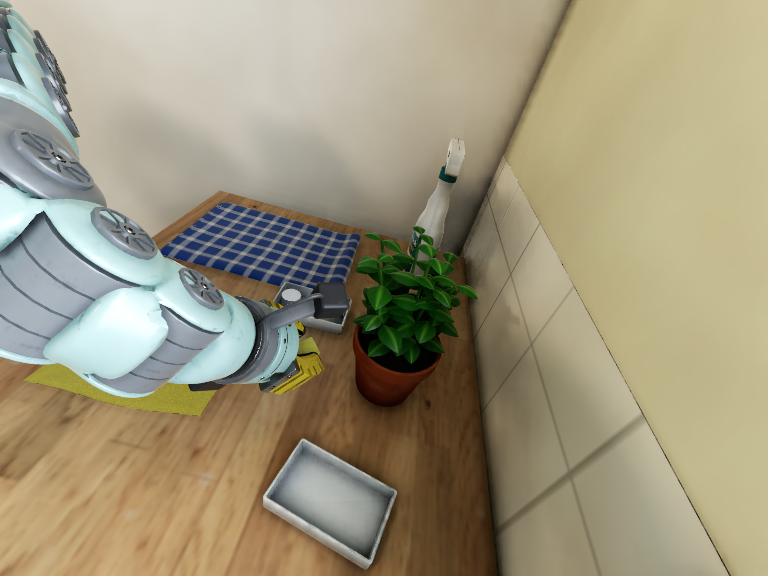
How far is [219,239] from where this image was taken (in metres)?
0.665

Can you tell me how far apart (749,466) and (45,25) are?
1.218 m

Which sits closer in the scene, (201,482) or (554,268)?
(201,482)

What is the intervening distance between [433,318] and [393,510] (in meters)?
0.213

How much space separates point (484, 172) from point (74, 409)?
795 mm

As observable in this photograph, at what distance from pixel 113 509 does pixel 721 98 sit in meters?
0.597

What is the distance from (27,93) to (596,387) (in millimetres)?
429

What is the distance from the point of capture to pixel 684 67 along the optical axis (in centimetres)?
27.7

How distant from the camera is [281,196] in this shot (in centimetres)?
86.6

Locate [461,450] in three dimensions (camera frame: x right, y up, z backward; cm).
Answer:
(10.1, -21.1, -44.0)

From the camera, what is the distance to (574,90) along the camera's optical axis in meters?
0.472

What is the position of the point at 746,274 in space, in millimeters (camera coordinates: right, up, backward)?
(202, 8, -189)

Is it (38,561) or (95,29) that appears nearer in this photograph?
(38,561)

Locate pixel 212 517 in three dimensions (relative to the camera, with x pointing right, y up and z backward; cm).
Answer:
(-16.6, -22.2, -32.7)

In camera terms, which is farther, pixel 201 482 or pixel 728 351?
pixel 201 482

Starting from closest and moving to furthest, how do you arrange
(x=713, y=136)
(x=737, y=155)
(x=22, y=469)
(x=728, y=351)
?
1. (x=728, y=351)
2. (x=737, y=155)
3. (x=713, y=136)
4. (x=22, y=469)

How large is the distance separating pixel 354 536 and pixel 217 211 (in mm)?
664

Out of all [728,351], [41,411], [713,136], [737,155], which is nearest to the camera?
[728,351]

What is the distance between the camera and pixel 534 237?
1.546ft

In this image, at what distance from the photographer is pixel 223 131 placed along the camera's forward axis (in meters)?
0.789

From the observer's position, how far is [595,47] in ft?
1.457

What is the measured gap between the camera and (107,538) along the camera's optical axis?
0.299 meters

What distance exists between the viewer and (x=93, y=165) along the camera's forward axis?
886 millimetres
